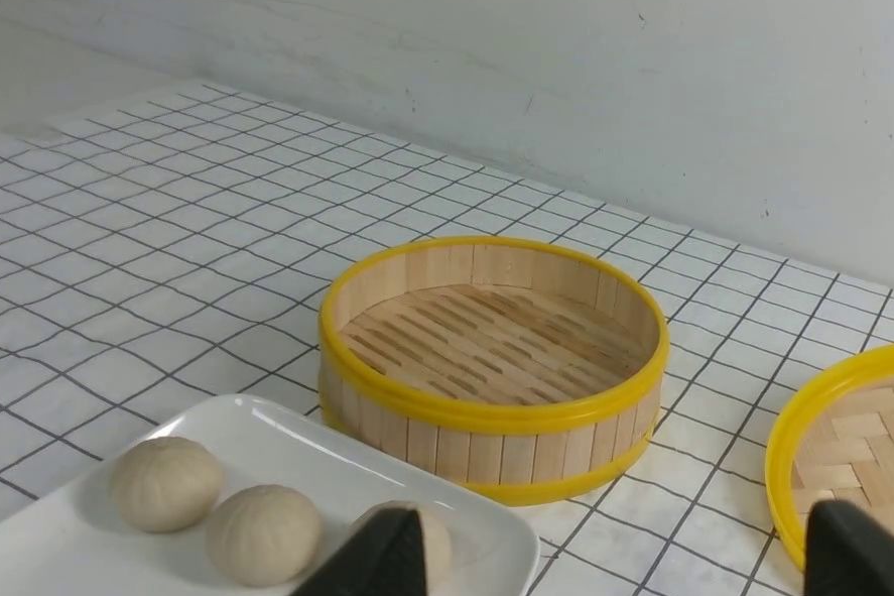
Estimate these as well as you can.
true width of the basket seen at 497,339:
7.9 inches
